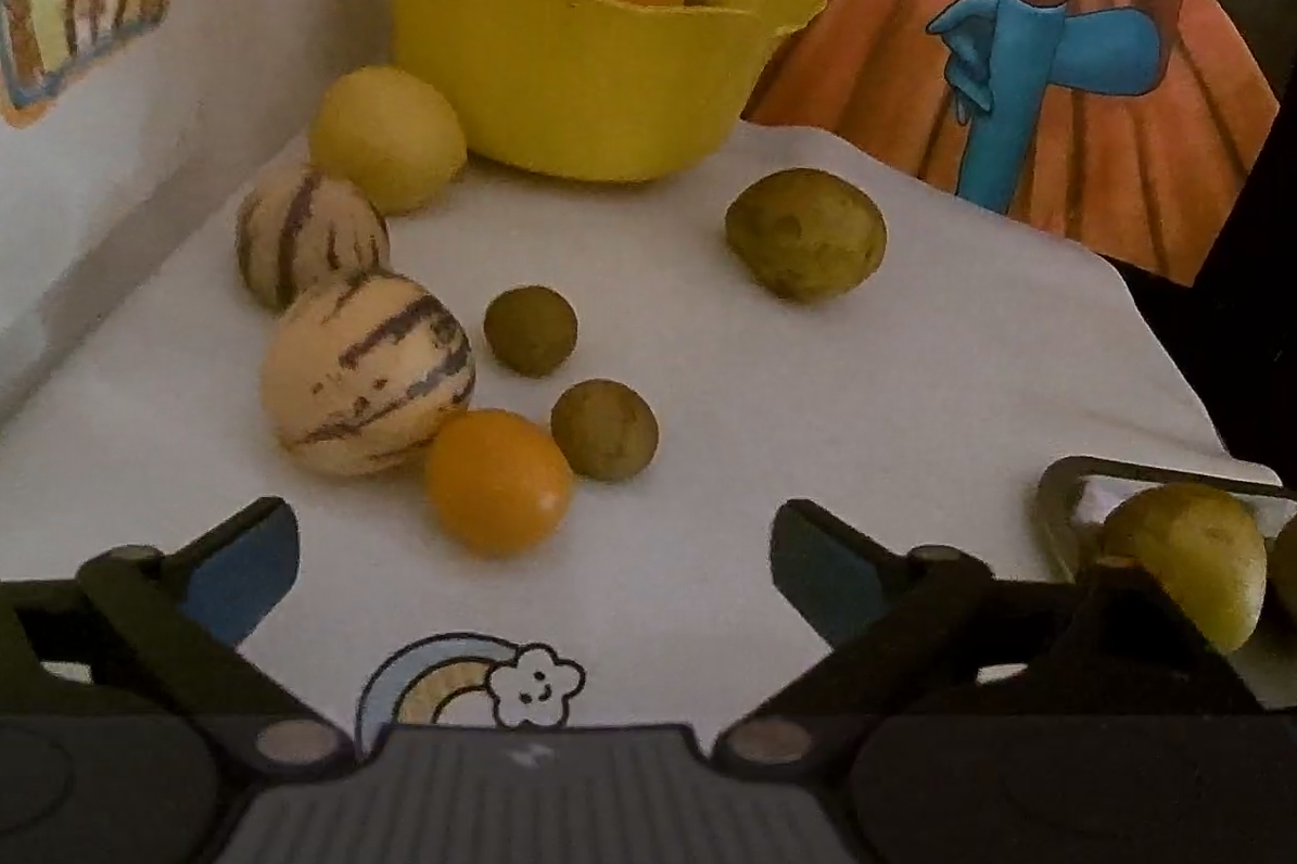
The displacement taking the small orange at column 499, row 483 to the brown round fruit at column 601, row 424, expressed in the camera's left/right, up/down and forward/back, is 2.5 centimeters to the right, 0.9 centimeters up and 3.0 centimeters forward.
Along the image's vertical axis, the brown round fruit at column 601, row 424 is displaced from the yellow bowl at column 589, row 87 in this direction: down.
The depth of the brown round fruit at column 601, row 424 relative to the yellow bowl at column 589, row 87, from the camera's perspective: closer.
